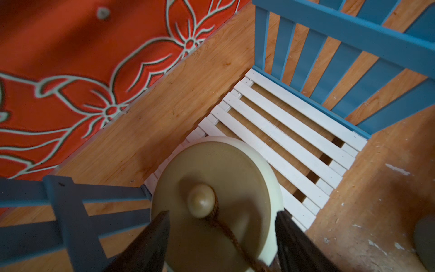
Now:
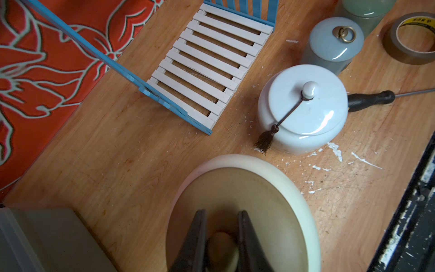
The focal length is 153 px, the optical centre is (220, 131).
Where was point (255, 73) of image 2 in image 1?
[328, 212]
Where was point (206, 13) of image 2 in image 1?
[254, 84]
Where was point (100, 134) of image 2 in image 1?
hidden
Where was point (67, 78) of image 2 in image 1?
[41, 139]
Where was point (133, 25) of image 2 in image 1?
[150, 73]
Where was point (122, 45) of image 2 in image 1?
[131, 96]
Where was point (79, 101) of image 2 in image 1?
[54, 165]
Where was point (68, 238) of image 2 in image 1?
out of view
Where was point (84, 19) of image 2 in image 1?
[80, 69]
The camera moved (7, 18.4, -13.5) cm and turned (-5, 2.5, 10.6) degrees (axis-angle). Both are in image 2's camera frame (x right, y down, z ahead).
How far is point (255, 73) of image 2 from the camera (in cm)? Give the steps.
Match in image 1: (328, 212)
Lens distortion: small, but non-square pixels can throw off triangulation
Depth by eye ≈ 35.5 cm
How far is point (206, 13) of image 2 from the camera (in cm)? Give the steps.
Match in image 1: (254, 84)
Lens distortion: small, but non-square pixels can throw off triangulation
Depth by eye ≈ 41.9 cm
